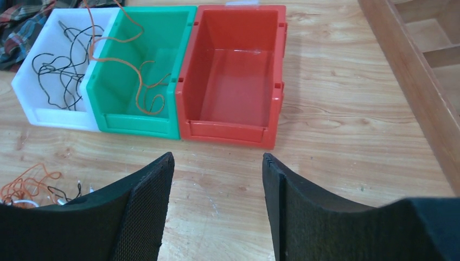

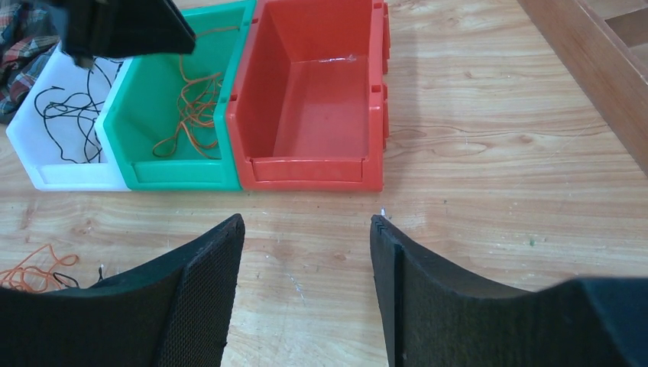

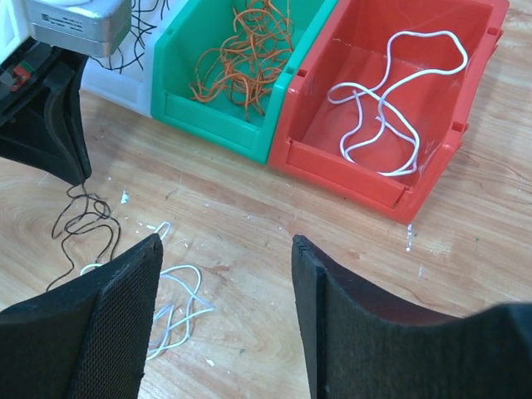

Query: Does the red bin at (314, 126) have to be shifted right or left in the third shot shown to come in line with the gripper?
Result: left
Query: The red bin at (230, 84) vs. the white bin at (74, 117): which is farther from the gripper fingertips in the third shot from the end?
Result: the white bin
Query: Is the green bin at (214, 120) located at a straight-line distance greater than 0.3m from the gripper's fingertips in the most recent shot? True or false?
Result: false
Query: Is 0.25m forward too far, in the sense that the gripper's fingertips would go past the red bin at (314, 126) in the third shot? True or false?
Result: true
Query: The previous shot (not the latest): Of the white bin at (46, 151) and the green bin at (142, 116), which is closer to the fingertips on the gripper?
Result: the green bin
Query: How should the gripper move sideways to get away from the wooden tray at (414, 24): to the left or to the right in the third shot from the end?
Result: left
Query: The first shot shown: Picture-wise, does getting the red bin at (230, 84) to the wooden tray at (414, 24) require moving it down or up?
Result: up
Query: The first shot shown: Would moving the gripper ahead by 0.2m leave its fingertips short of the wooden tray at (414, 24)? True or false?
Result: true
